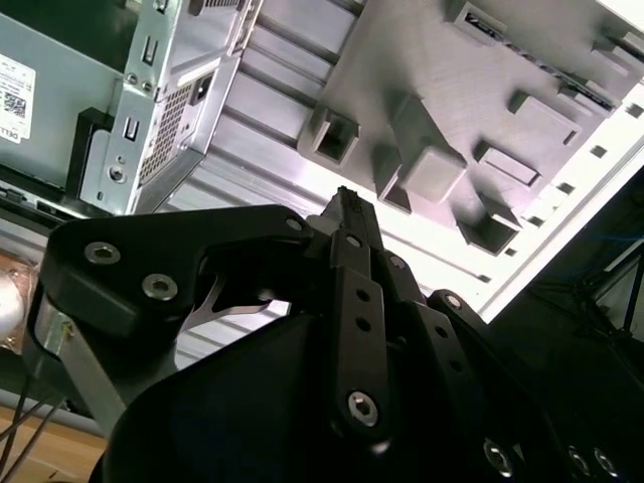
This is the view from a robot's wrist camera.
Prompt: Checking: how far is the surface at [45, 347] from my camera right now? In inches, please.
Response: ~3.2 inches

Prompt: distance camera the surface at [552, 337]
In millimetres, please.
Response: ~1462 millimetres

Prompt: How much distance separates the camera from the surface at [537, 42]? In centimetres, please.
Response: ~30.1 centimetres

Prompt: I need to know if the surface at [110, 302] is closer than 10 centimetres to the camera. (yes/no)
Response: yes

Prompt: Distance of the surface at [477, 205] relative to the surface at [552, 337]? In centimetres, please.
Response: ~136.0 centimetres

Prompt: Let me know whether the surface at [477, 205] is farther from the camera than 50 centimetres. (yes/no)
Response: no

